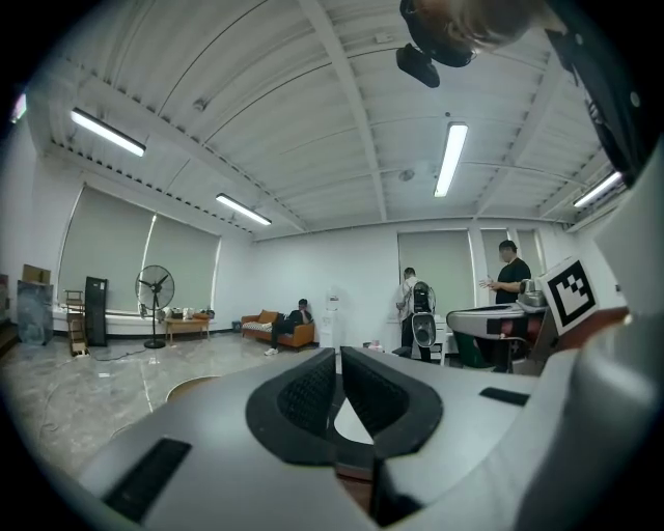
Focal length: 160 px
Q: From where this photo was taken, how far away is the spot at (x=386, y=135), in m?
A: About 1.361 m from the camera.
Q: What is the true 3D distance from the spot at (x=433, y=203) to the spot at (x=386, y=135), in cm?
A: I get 175.7 cm.
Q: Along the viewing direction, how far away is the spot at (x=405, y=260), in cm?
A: The camera is 296.4 cm from the spot at (x=405, y=260).
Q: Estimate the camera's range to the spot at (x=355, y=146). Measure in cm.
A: About 156.0 cm.
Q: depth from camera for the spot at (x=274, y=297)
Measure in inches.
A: That's 148.3 in.
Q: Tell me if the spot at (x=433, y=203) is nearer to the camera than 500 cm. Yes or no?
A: Yes.
